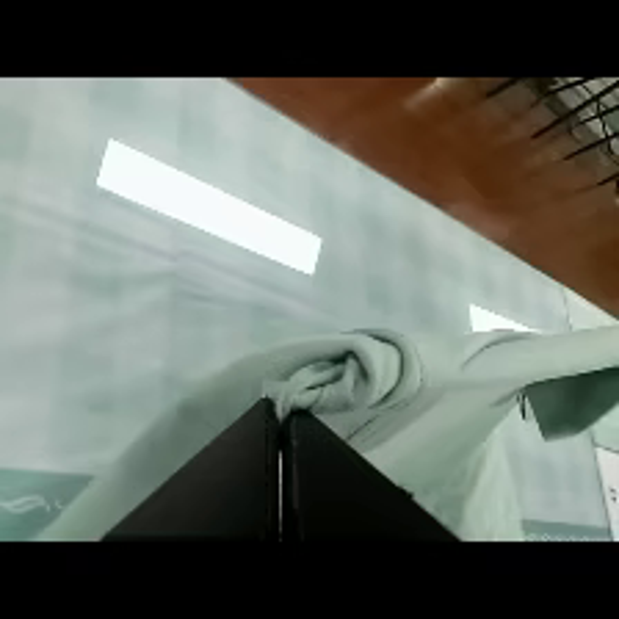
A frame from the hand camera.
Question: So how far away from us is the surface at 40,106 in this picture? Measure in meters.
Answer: 0.465 meters

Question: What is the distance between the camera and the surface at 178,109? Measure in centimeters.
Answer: 55.9 centimeters

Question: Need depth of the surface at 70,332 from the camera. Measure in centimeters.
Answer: 42.4 centimeters

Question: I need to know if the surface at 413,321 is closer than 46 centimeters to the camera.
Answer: no

